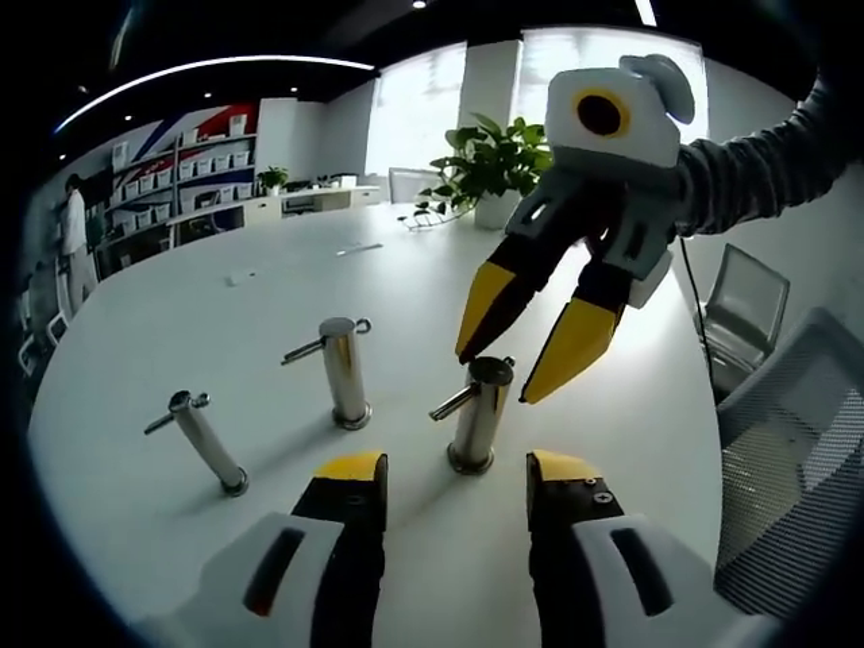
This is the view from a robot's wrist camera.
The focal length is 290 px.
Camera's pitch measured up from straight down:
61 degrees
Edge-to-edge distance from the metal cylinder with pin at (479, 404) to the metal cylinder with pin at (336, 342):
4.3 cm
